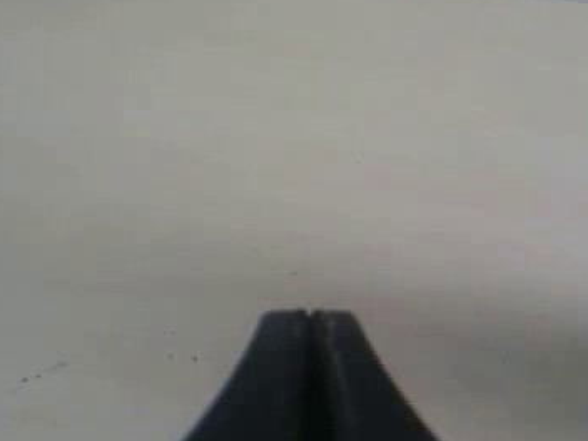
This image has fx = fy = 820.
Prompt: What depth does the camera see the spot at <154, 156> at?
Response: 17.7 in

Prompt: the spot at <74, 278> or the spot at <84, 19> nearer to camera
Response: The spot at <74, 278>

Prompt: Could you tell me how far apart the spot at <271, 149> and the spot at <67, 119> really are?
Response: 4.6 in

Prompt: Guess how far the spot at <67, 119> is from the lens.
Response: 18.5 in

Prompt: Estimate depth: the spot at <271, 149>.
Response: 18.3 in

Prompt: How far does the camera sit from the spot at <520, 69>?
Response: 22.2 in

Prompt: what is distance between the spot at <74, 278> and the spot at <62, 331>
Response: 1.2 in

